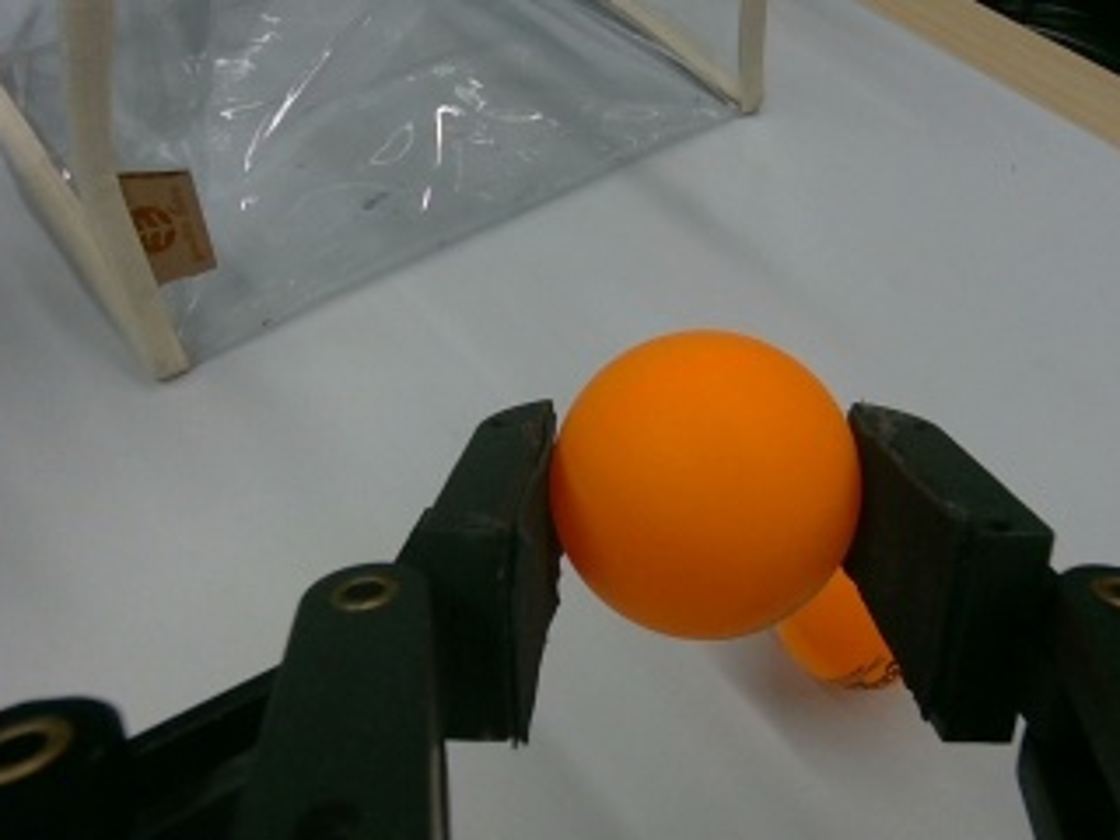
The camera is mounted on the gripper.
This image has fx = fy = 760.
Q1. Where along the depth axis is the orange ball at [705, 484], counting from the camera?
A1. About 2.7 inches

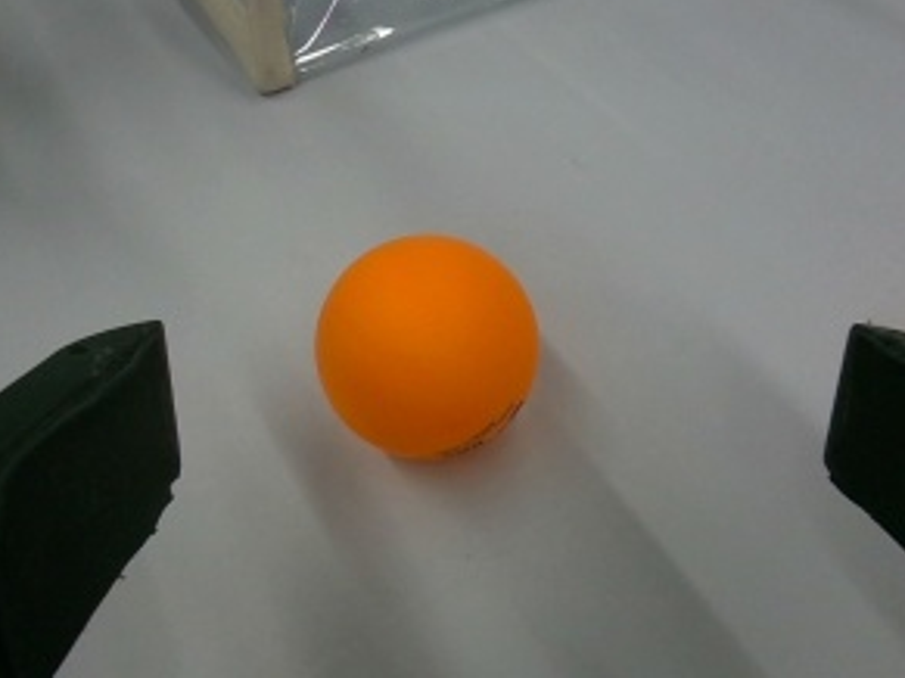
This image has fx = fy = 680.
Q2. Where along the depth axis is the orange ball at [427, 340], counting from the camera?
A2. About 4.2 inches

